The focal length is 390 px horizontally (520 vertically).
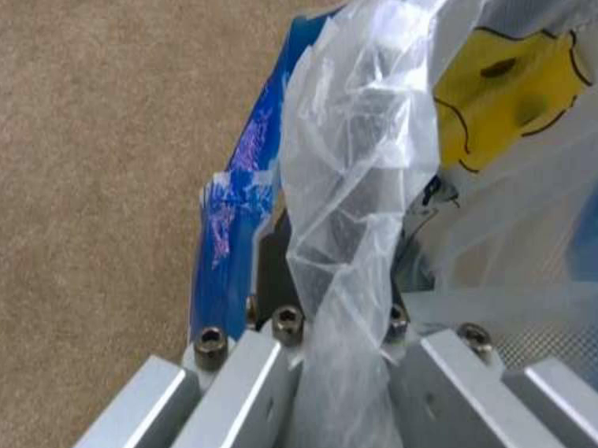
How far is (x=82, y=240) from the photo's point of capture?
0.365 m

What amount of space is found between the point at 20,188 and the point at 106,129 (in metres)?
0.094

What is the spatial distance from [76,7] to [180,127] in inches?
6.24

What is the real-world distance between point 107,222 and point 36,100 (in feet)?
0.411

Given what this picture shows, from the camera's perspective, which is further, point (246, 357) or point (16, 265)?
point (16, 265)

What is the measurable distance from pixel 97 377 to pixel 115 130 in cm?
19.5

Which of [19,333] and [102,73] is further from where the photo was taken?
[102,73]

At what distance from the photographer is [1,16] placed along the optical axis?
38.9cm

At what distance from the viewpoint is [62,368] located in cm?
33.3

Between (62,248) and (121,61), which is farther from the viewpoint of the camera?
(121,61)

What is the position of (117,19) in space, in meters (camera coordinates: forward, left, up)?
(0.435, 0.215, 0.182)

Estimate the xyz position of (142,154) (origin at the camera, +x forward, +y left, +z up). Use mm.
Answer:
(407, 173, 57)

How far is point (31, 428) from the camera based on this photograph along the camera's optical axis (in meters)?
0.314

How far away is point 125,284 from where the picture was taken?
1.214ft

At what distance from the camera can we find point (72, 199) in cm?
37.1

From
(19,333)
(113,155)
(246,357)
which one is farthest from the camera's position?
(113,155)

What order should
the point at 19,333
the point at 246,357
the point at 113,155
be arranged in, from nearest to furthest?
the point at 246,357, the point at 19,333, the point at 113,155

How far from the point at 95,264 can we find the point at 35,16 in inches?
8.90

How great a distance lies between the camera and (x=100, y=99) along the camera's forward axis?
15.96 inches

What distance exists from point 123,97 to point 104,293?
0.167 meters

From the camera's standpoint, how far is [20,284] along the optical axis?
33.7cm

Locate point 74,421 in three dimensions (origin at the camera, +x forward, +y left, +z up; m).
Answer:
(0.327, 0.203, -0.134)

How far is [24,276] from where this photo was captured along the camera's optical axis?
1.113 feet
